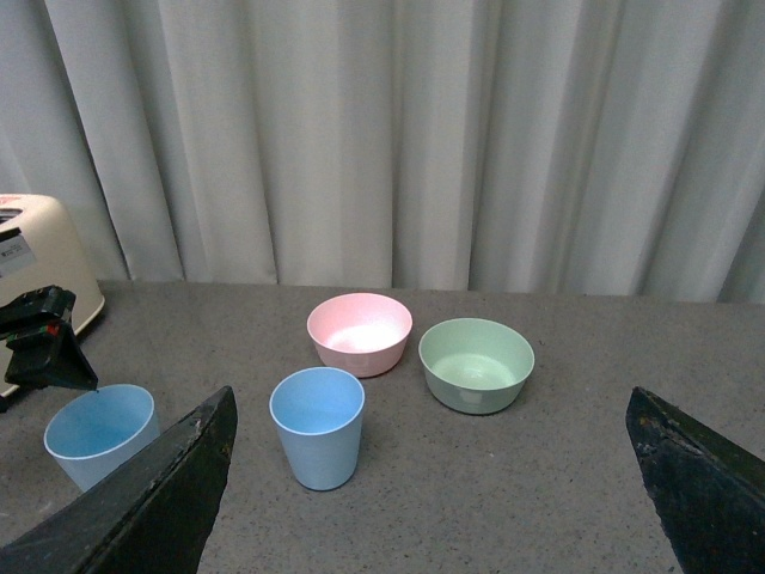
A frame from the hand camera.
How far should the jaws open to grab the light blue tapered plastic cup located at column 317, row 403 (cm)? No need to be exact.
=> 6 cm
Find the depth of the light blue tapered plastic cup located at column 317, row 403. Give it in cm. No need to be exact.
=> Close to 43 cm.
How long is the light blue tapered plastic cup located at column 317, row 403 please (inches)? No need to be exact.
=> Approximately 4 in.
